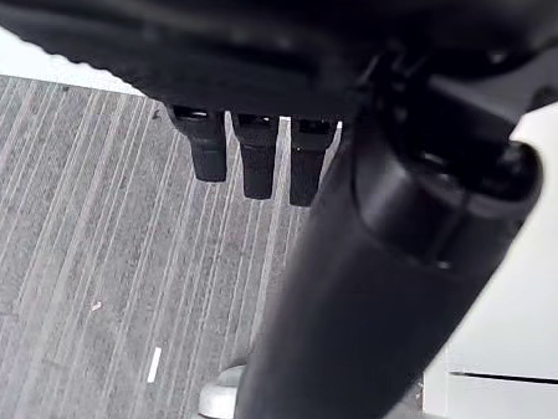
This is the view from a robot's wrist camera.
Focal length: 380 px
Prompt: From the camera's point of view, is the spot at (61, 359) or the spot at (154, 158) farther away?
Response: the spot at (154, 158)

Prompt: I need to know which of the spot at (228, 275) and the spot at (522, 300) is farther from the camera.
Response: the spot at (228, 275)

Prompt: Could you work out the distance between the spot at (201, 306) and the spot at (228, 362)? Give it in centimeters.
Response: 10.1 centimeters

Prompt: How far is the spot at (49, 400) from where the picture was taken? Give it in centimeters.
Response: 62.0 centimeters

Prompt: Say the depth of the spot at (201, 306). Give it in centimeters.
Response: 65.3 centimeters

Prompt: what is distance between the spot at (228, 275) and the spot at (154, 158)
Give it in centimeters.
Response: 26.7 centimeters

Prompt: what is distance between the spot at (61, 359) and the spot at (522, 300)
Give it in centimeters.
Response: 66.8 centimeters

